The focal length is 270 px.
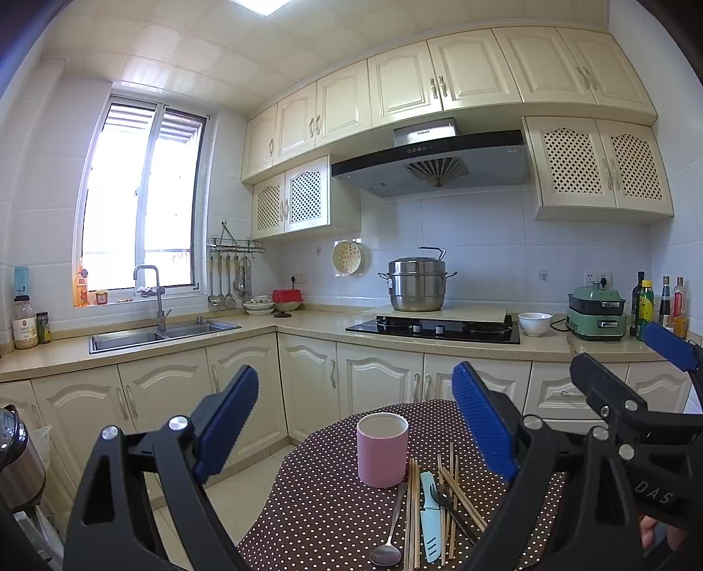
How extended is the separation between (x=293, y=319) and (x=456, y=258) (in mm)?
1005

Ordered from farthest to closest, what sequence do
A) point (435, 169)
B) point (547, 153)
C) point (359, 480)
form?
point (435, 169) → point (547, 153) → point (359, 480)

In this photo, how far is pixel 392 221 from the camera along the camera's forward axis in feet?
5.34

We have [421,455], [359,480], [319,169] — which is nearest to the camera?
[359,480]

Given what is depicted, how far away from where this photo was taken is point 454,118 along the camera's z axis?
1.00 metres

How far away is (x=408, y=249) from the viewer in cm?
158.6

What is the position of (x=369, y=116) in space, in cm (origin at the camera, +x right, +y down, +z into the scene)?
(7.9, -91.0, 117.4)

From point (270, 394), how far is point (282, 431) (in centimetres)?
27.9

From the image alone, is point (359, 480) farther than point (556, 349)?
No

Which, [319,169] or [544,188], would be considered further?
[319,169]

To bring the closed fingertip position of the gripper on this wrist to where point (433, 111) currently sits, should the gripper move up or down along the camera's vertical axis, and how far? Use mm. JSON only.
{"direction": "up", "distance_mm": 868}

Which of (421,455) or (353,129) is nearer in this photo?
(421,455)

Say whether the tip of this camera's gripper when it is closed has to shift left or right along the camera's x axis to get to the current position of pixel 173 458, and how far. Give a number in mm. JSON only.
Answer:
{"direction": "left", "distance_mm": 53}

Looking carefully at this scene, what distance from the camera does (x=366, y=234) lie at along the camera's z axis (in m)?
1.74

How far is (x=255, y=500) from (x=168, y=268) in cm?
146.4

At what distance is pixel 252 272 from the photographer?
6.322ft

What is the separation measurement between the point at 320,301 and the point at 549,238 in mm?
1575

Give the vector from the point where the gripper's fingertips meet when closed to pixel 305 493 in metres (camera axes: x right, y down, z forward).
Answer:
(-0.077, 0.286, 0.213)

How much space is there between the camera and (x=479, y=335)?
3.284ft

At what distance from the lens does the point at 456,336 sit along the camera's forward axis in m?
1.00

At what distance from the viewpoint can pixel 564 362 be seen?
0.68 meters

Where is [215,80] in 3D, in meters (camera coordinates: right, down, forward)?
(-0.912, -1.407, 1.186)

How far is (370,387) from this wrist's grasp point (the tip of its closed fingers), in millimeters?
1052

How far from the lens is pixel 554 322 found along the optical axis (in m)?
1.07

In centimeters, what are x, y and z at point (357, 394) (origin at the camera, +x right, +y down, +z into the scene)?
(1.8, 44.9, 115.5)

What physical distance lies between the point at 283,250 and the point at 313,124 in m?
1.07

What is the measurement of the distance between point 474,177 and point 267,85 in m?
1.49
